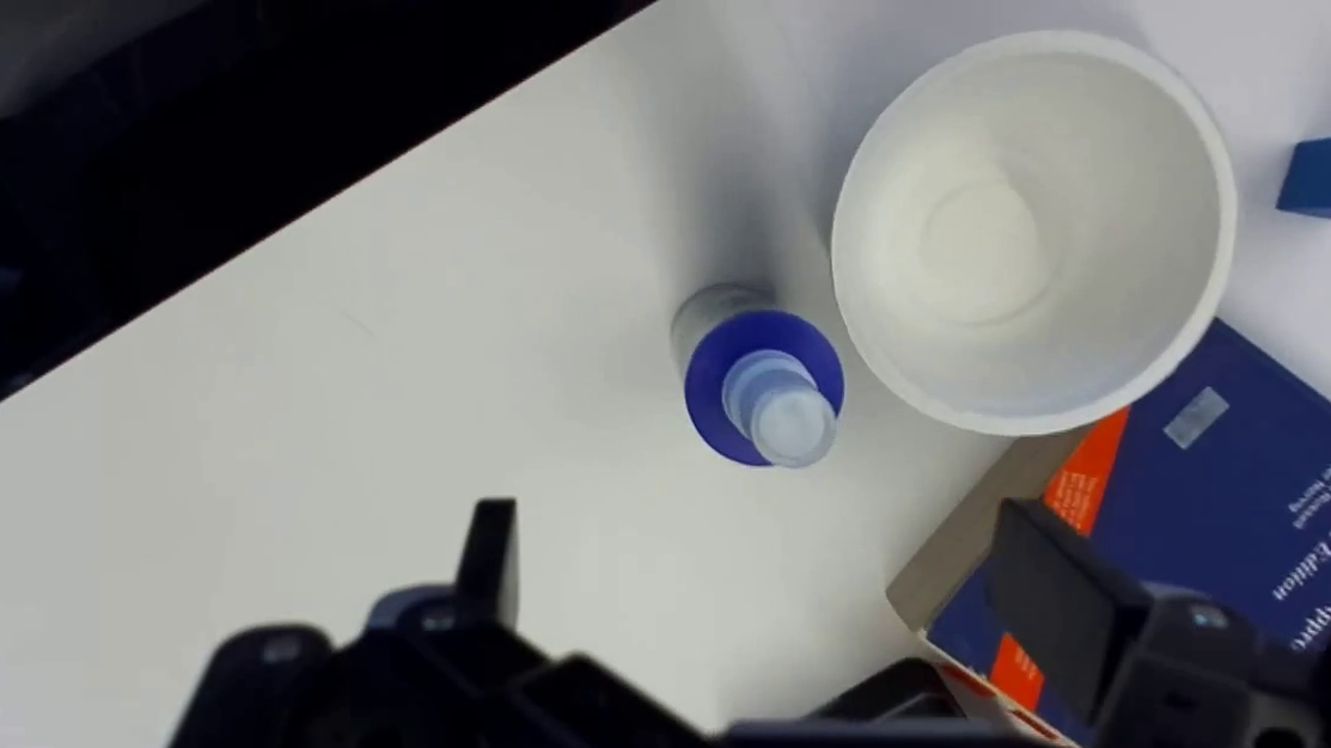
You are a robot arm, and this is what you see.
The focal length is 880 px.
Question: Any idea how wide the cap is?
Answer: Best guess: 2.4 centimetres.

Question: please estimate depth for the white bowl
Answer: Looks like 40.5 centimetres.

Question: Judging from the image, how far is the white bowl seen at (1035, 234) from the cap seen at (779, 410)?
Answer: Just about 24.1 centimetres.

